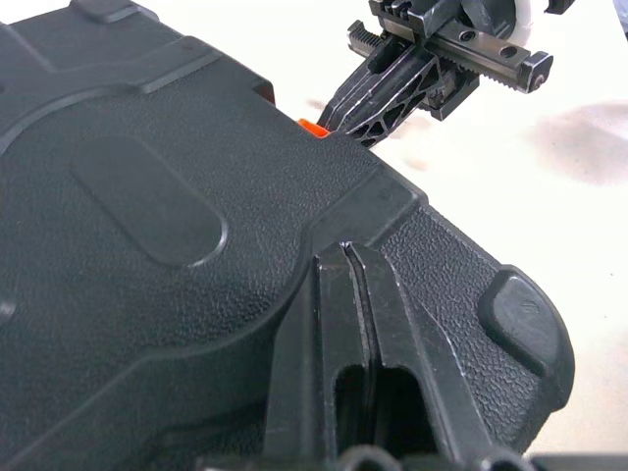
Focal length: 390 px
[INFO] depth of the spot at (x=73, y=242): 101 mm
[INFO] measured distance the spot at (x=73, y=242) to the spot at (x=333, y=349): 79 mm
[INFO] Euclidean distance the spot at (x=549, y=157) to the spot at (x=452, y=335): 162 mm
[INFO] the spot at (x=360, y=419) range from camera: 62 mm
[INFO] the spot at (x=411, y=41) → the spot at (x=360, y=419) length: 154 mm
